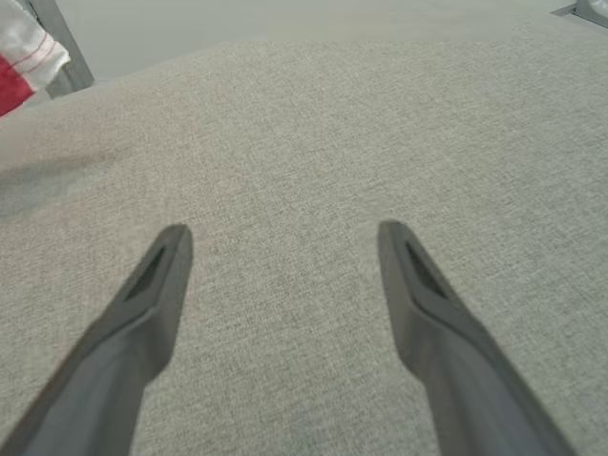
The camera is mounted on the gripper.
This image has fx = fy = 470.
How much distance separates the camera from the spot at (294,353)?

Looks like 17.5 cm.

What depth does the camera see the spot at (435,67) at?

Around 30.4 cm.

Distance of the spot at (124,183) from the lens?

Its depth is about 25.7 cm.

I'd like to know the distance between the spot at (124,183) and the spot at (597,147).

About 24.3 cm.

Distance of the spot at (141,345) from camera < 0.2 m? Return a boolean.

True

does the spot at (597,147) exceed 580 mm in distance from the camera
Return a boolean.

False

